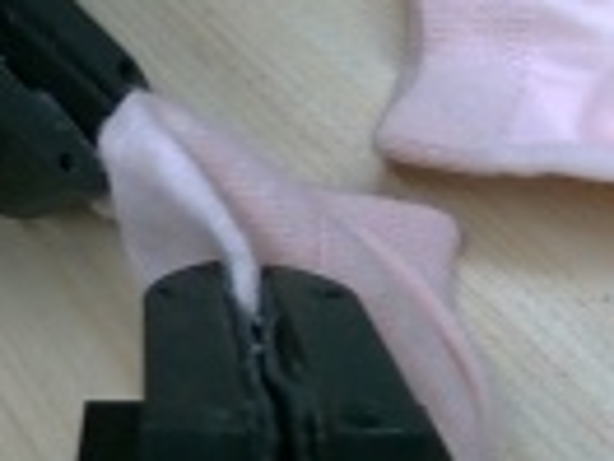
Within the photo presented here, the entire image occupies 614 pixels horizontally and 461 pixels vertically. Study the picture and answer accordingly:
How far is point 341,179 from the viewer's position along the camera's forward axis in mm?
177

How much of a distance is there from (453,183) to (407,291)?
0.03m

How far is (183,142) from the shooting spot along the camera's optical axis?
0.450ft

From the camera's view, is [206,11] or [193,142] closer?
[193,142]

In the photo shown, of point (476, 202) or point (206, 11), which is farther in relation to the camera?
point (206, 11)

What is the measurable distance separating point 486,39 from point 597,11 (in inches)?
0.72

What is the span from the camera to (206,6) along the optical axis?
0.20m

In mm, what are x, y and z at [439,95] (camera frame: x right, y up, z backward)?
(21, 22, -171)

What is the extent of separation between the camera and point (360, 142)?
181mm

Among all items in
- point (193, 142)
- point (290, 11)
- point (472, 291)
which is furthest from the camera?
point (290, 11)

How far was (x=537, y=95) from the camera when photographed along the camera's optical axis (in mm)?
176

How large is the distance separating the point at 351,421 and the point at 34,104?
3.50 inches

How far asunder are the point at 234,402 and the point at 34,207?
0.09m

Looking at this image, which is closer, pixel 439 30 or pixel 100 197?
pixel 100 197

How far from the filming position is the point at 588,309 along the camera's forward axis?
162 millimetres

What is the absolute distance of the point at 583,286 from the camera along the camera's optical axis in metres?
0.16

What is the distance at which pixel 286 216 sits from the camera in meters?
0.13

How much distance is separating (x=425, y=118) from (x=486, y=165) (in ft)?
0.04

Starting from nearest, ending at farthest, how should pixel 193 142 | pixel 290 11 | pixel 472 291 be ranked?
pixel 193 142, pixel 472 291, pixel 290 11

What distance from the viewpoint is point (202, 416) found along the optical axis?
3.00 inches

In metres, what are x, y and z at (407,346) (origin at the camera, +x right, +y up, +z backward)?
(0.013, -0.016, -0.139)

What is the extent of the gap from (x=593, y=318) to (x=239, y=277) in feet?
0.24

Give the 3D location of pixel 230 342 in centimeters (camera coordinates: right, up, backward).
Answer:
(-0.7, -1.0, -9.1)
